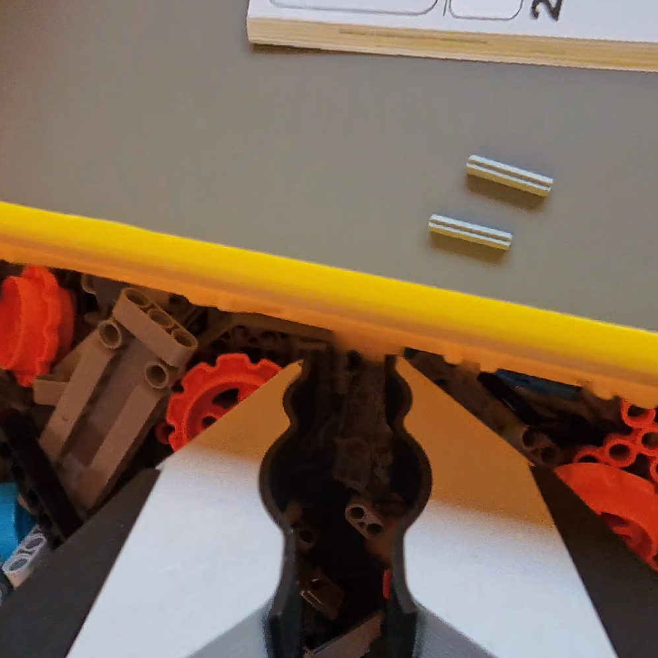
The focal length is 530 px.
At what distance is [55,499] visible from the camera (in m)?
0.154

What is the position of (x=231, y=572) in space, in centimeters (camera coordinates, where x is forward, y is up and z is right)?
(7.2, -3.6, -1.4)

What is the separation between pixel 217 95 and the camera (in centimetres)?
17.8

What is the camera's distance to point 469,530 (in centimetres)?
7.7

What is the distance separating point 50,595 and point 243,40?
159mm

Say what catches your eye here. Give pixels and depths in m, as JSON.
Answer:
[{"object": "small blue disc", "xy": [7, 520], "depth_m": 0.168}, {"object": "orange knob", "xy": [32, 322], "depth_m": 0.170}, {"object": "orange gear", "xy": [217, 397], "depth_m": 0.154}, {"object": "grey beam", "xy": [111, 383], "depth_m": 0.153}]

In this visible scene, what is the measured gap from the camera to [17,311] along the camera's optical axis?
18.4 centimetres

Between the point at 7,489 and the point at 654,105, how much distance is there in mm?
220

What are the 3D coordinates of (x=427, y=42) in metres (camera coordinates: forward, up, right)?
(0.157, 0.075, 0.027)

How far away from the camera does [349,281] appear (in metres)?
0.062

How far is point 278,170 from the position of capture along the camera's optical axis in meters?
0.173

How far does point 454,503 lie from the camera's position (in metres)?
0.083

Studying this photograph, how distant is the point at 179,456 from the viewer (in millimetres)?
96
